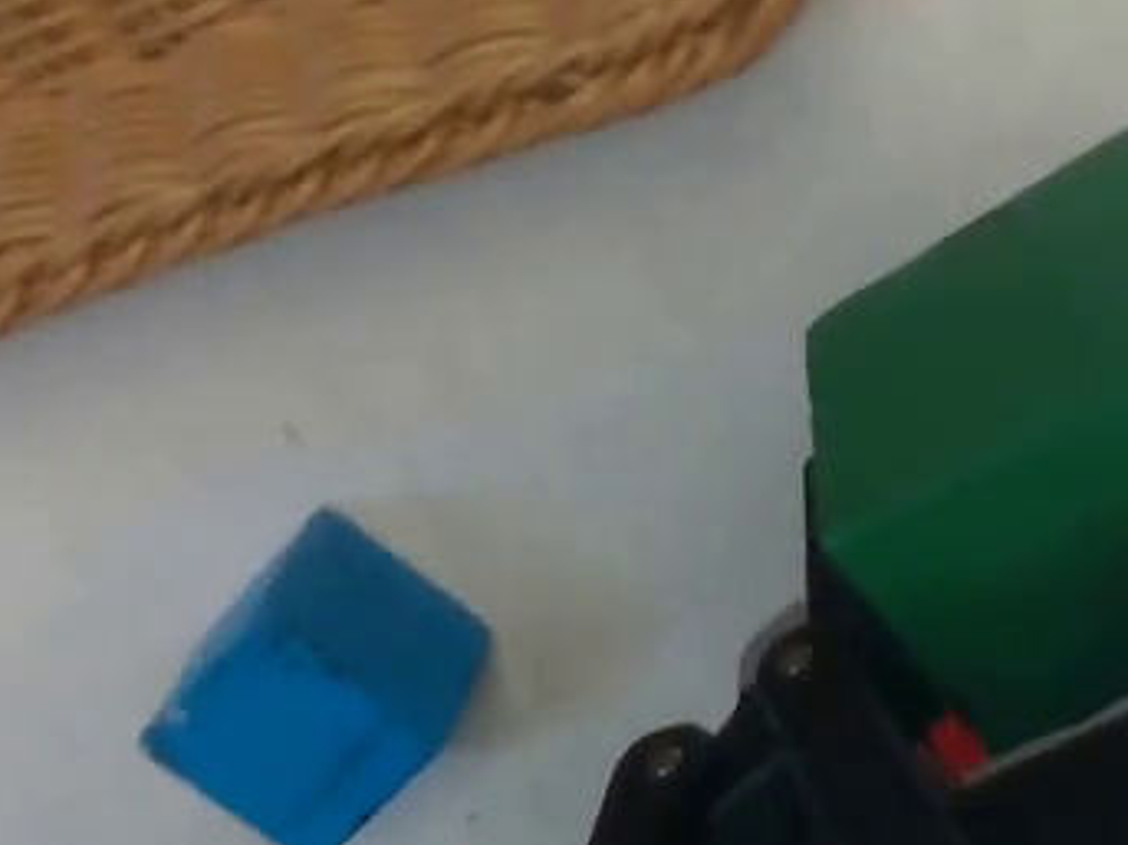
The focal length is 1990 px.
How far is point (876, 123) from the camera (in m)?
0.394
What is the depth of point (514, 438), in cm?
44.1
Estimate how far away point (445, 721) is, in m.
0.438
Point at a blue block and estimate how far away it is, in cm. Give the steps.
Location: (320, 692)
Opposite edges: (235, 811), (412, 574)
Apparent size = sqrt((412 - 235)^2 + (811 - 574)^2) = 296 px
Real size: about 6.6 cm
Depth = focal length * real size / apparent size = 1990 * 6.6 / 296 = 44.4 cm
